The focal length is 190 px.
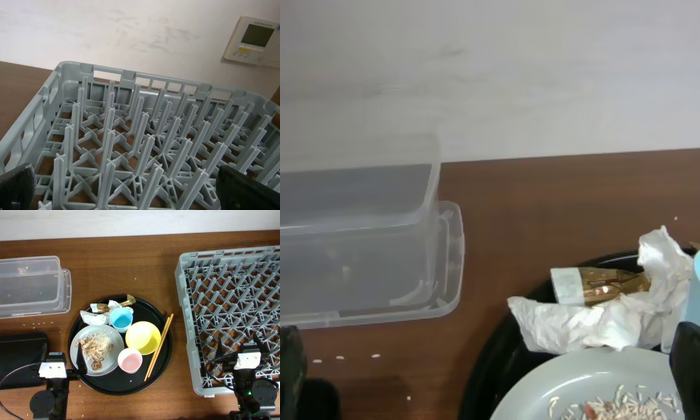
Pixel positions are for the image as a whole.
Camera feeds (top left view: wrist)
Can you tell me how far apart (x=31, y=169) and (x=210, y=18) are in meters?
0.62

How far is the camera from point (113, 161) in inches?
11.93

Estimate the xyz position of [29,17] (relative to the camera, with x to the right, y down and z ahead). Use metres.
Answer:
(-0.314, -0.247, 0.507)

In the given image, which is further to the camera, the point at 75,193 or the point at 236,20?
the point at 236,20

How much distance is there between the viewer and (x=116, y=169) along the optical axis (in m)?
0.30

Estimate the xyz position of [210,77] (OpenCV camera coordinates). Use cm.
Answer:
(24.2, -9.6, 67.5)

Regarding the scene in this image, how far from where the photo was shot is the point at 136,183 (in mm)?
282

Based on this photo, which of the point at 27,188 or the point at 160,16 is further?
the point at 160,16

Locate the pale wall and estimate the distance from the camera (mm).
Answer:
(56, 29), 531 mm

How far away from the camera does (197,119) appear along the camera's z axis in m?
0.46

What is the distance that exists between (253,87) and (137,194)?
2.119ft

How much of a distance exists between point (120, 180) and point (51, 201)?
0.10 meters

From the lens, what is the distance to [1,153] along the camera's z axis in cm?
17.2

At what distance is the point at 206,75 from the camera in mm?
671

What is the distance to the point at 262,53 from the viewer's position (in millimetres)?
655

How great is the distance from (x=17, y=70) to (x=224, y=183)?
60.5 cm

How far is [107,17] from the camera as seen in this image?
534 millimetres
